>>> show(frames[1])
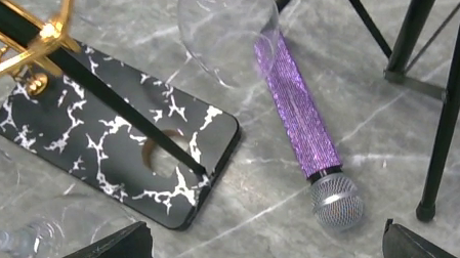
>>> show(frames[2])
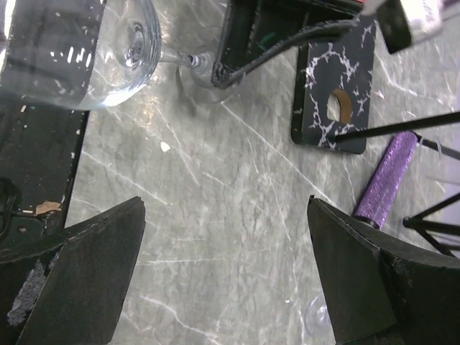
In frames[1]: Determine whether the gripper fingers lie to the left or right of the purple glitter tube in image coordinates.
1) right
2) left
2) left
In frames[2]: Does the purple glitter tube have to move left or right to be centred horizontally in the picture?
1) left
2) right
1) left
